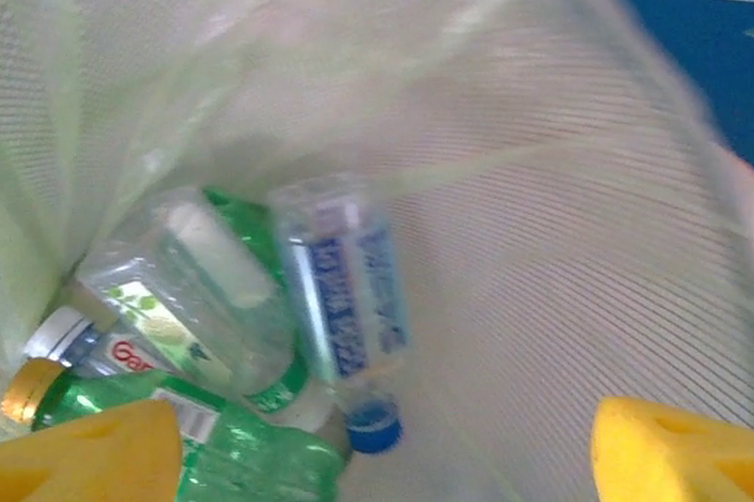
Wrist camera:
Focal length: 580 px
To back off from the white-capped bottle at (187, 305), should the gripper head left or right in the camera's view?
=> right
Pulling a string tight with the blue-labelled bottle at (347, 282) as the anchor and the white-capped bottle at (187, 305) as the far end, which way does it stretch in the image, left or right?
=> left
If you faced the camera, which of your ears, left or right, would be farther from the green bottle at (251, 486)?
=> left
